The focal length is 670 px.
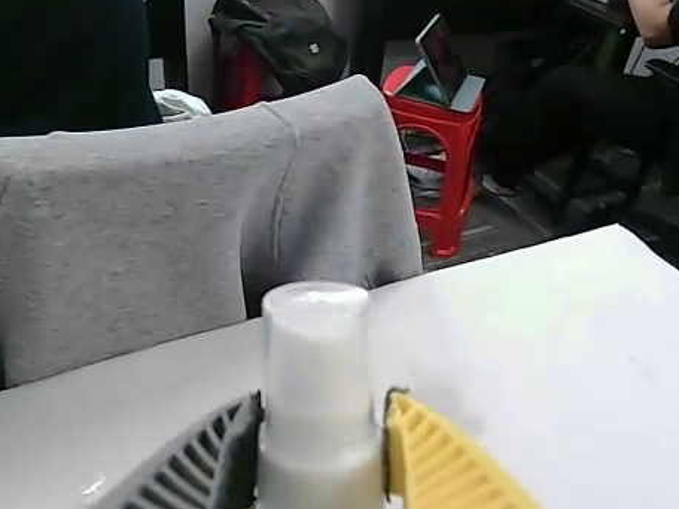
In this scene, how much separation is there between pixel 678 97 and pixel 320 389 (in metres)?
1.534

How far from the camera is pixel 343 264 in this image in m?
0.637

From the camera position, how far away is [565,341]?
1.992ft

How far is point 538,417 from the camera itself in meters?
0.536

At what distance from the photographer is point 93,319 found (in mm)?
535

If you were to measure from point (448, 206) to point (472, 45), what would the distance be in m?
0.821

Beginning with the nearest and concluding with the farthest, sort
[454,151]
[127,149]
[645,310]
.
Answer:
[127,149] → [645,310] → [454,151]

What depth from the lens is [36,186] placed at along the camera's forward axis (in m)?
0.454

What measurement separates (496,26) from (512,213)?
661 millimetres

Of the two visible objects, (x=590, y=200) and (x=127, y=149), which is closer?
(x=127, y=149)

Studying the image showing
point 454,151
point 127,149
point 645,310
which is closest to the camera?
point 127,149

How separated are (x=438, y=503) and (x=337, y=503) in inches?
0.98

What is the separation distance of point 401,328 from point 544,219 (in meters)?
1.429

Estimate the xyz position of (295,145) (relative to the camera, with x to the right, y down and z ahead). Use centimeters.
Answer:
(-3.5, -8.8, 54.2)

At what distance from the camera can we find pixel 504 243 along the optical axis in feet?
5.984

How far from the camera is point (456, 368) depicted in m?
0.571

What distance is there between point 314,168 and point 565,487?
0.313 metres

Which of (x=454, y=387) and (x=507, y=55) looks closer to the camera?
(x=454, y=387)

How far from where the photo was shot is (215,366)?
0.553 m

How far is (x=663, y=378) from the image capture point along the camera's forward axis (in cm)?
58.4

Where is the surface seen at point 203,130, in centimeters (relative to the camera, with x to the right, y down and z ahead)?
(-10.1, -9.2, 50.1)

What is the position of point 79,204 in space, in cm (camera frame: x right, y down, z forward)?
(-18.4, -3.5, 47.7)
